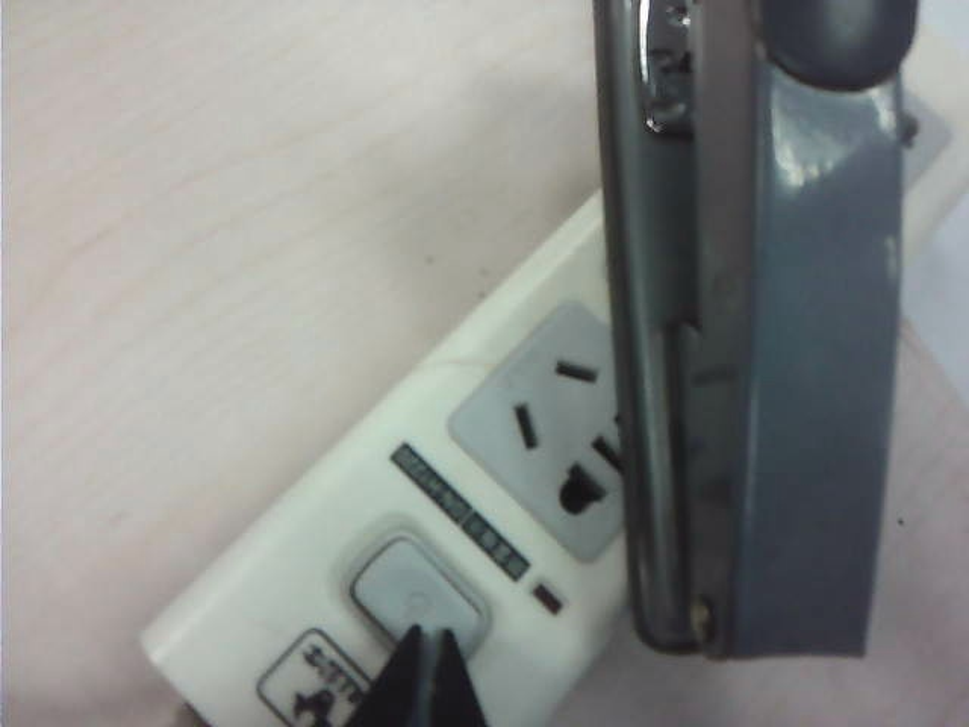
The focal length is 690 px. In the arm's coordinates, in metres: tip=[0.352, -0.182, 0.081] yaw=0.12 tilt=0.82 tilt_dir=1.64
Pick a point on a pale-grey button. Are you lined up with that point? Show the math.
Pale-grey button: pixel (412, 582)
Spot straight below the gripper: (432, 634)
Error right in the picture: about -0.003 m
Error up in the picture: about 0.007 m
Picture right, in the arm's axes = (cos(yaw), sin(yaw)) = (cos(0.12), sin(0.12)) = (0.993, 0.120)
Picture up, in the arm's axes = (-sin(yaw), cos(yaw)) = (-0.120, 0.993)
Move = error right * picture right + error up * picture up = -0.003 * (0.993, 0.120) + 0.007 * (-0.120, 0.993) = (-0.004, 0.007) m
Target = tip + move = (0.352, -0.182) + (-0.004, 0.007) = (0.348, -0.175) m
Distance to move = sqrt((-0.004)^2 + 0.007^2) = 0.008 m
Lined up (within 0.02 m)? 0.008 < 0.02, so yes
